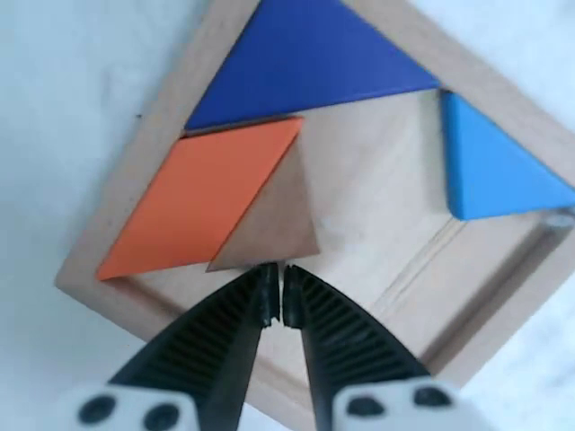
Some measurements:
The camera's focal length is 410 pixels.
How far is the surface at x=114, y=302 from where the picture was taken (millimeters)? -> 129 millimeters
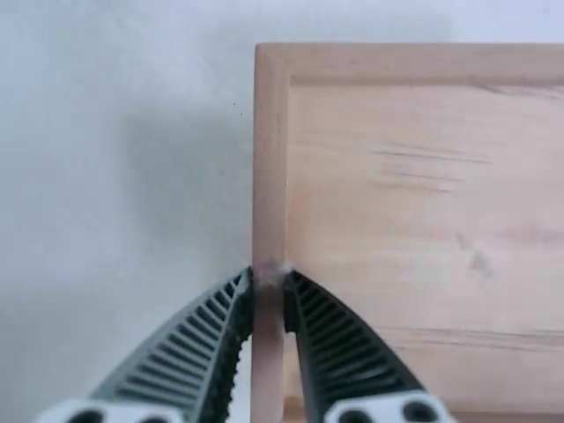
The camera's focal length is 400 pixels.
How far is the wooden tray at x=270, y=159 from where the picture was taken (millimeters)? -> 126 millimeters
